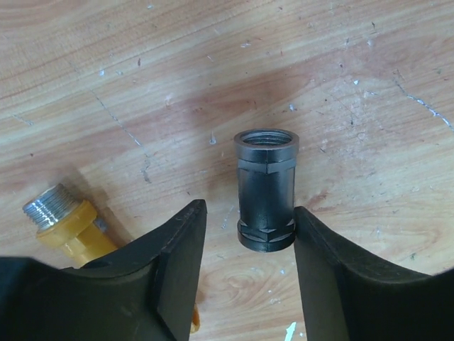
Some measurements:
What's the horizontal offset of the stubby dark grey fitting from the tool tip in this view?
right 0.007 metres
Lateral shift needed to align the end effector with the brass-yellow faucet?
left 0.084 metres
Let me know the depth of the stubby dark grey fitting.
0.119 metres
